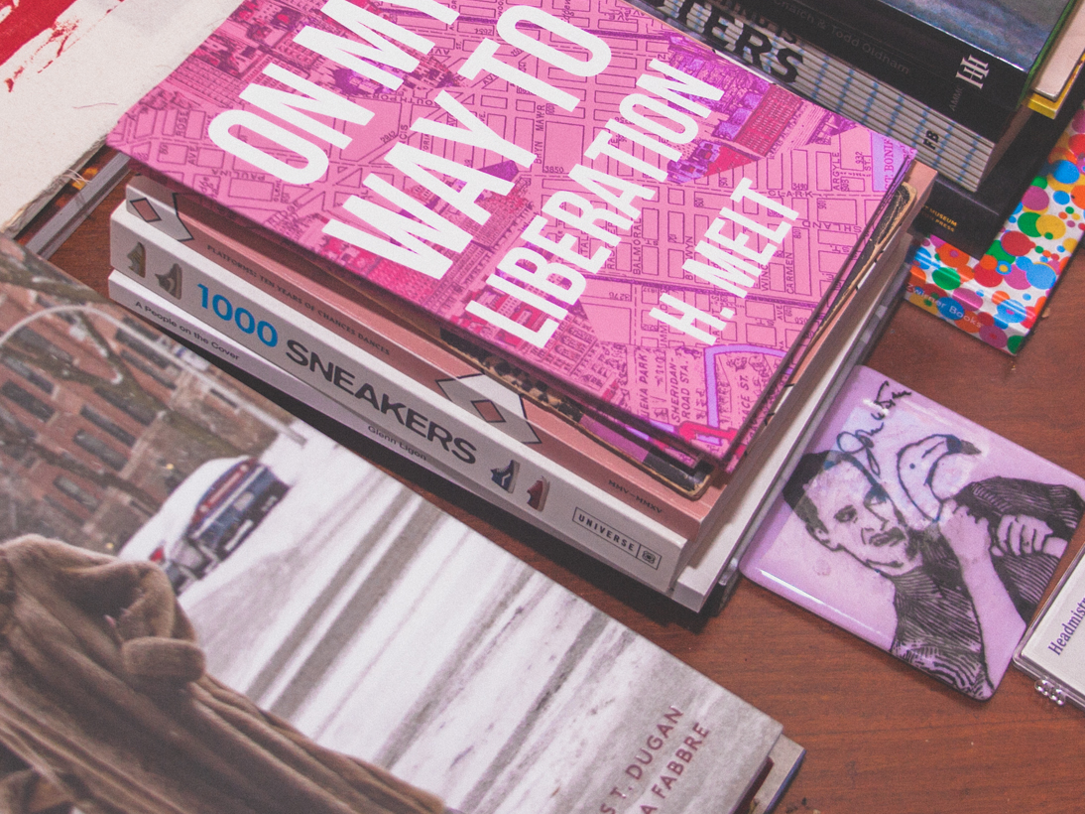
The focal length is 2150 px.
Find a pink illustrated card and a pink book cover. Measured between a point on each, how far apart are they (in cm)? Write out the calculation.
Pink illustrated card: at (920, 531), depth ≈ 75.8 cm
Pink book cover: at (522, 160), depth ≈ 69.8 cm
Offset in the image plane ≈ 18.7 cm
Depth offset = 75.8 − 69.8 = 6.0 cm
Total distance = √(offset in the image plane² + depth offset²) = √(18.7² + 6.0²) = 19.6 cm
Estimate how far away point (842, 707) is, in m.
0.73
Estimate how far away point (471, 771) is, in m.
0.58
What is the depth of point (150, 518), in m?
0.60
